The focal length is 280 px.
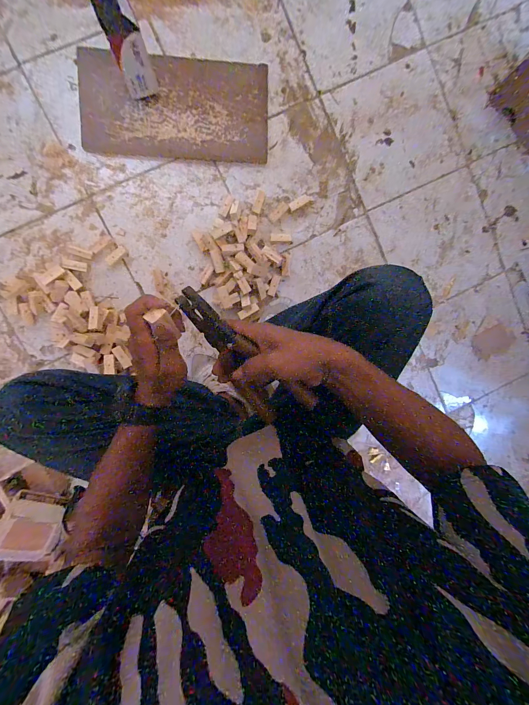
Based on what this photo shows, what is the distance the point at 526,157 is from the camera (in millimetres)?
690

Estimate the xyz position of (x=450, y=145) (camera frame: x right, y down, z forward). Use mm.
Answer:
(468, -520, 694)

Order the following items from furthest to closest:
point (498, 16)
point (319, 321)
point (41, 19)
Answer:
point (498, 16) > point (41, 19) > point (319, 321)

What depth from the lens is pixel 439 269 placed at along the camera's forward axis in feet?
2.41

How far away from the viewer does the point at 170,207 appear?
656 millimetres

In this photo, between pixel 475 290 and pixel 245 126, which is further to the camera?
pixel 475 290

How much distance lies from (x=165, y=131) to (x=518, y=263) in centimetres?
94.9

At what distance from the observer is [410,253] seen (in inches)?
28.31

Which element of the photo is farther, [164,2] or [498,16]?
[498,16]

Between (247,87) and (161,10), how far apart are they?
240 mm

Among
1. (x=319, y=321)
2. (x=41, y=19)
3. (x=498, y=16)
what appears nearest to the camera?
(x=319, y=321)

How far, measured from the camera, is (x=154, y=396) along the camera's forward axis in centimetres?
32.7

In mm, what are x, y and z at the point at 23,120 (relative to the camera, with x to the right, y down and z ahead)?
(-526, -506, 602)

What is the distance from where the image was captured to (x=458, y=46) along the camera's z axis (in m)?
0.67

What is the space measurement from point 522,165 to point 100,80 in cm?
102.6

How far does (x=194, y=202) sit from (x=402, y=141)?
538 millimetres

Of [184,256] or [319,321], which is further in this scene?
[184,256]

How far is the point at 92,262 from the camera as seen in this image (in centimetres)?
64.1

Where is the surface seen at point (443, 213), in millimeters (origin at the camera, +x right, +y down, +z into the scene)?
(462, -358, 710)

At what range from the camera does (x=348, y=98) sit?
26.29 inches

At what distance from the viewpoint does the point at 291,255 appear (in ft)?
2.29

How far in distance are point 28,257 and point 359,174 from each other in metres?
0.81

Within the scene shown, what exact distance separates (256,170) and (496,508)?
745mm
